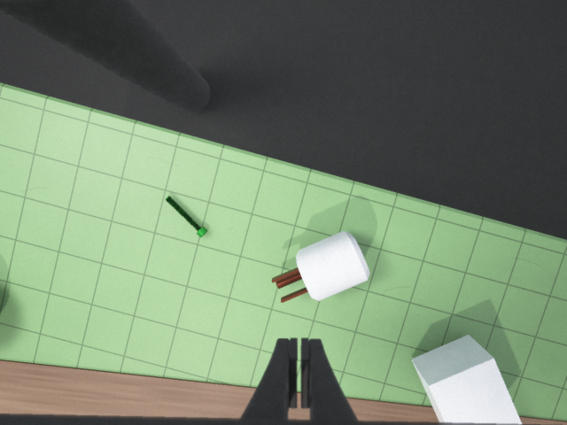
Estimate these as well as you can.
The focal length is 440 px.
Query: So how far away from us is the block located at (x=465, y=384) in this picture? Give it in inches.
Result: ~9.6 in
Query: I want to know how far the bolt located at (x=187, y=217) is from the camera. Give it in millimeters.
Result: ~269 mm
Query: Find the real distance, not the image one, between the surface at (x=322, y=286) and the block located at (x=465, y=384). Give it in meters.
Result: ~0.098 m
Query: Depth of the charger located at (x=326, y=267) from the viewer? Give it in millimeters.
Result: ~237 mm
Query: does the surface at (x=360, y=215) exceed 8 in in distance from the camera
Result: yes
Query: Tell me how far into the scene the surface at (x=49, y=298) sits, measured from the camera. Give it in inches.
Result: ~11.0 in
